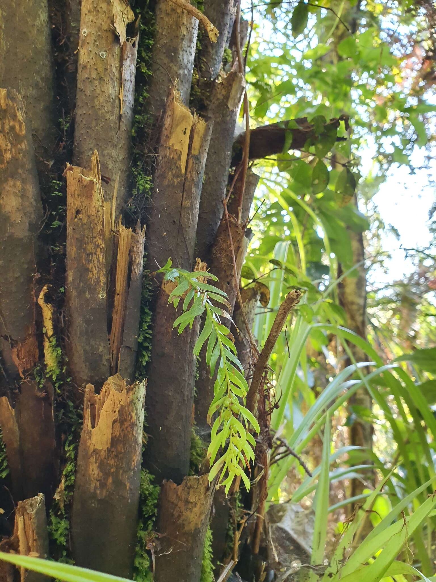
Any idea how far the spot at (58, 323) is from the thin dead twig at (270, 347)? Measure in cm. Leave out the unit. 10.9
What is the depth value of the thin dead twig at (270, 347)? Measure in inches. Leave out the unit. 10.0
